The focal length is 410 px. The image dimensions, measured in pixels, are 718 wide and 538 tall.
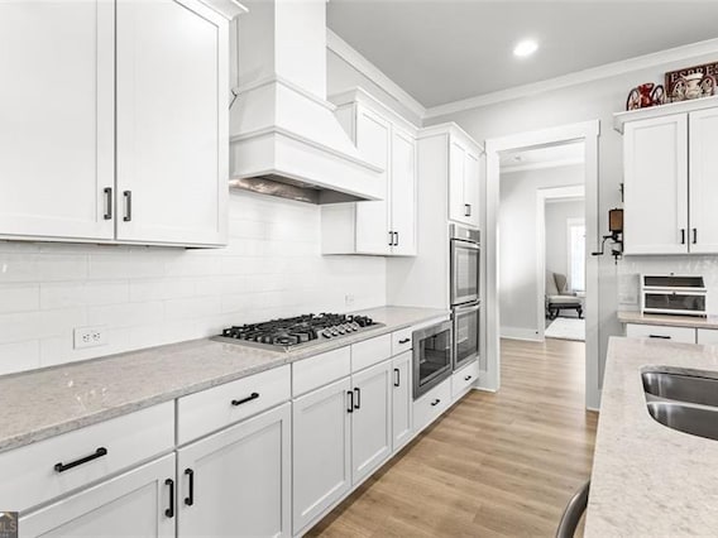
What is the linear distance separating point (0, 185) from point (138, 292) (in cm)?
74

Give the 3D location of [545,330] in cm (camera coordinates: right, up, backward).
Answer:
(334, -110, -751)

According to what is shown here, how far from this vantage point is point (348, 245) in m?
2.92

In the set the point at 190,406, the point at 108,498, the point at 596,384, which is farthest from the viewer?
the point at 596,384

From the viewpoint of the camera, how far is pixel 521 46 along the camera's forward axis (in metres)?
3.31

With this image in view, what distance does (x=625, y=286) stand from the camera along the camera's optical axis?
359cm

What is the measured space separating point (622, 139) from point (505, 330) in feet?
13.6

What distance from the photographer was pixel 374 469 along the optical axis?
241 cm

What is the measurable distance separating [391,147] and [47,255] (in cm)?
246

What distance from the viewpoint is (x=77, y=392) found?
4.05 feet

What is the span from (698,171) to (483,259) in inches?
70.3

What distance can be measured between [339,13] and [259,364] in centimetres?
248

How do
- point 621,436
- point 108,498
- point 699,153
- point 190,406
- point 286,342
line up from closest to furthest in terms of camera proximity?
point 621,436 < point 108,498 < point 190,406 < point 286,342 < point 699,153

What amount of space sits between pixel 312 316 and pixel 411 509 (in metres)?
1.24

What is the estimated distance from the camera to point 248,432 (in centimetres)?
157

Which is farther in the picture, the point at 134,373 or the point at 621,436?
the point at 134,373

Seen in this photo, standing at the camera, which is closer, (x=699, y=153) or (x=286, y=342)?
(x=286, y=342)

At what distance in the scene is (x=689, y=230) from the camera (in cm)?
316

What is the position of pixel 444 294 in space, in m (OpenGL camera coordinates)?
(0.73, -0.22, -3.57)

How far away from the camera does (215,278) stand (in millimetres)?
2189

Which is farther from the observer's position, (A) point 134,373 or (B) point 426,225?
(B) point 426,225

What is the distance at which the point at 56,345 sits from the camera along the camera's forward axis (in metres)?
1.51

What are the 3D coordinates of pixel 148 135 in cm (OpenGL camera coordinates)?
(-81, 51, -155)
